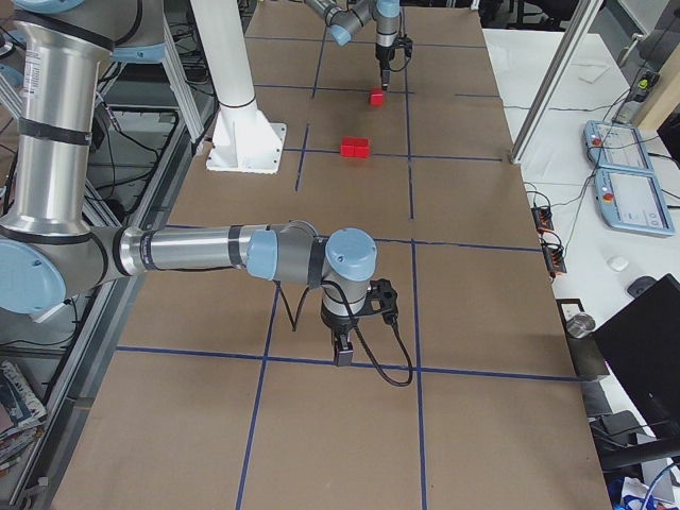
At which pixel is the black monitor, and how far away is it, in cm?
(642, 341), 85.5 cm
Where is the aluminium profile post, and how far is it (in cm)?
(587, 16), 101.6 cm
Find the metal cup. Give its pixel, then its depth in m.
(579, 325), 1.086 m
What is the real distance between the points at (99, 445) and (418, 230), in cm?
102.4
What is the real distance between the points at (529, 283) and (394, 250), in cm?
40.5
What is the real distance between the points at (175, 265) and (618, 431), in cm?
113.5
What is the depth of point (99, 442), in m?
0.91
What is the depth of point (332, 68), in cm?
179.3
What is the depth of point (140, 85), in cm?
323.5
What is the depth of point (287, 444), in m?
0.91
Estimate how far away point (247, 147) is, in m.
1.41
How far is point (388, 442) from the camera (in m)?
0.91
